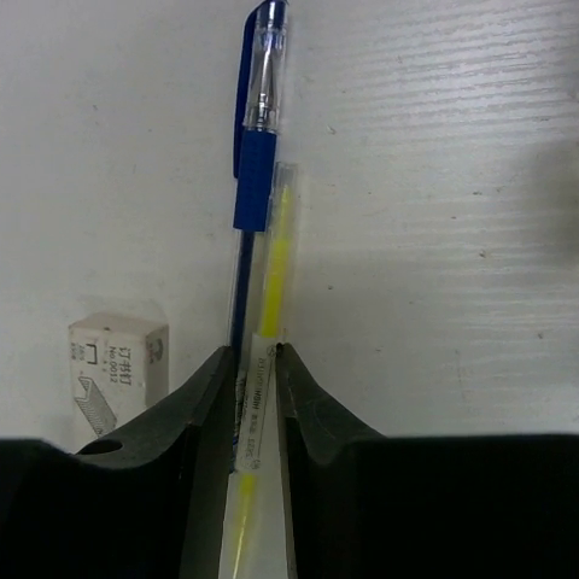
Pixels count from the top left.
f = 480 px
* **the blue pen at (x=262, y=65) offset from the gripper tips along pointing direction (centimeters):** 6
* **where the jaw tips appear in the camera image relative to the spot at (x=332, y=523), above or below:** above
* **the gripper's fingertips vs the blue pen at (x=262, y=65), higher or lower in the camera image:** lower
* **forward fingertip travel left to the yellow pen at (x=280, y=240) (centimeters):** 3
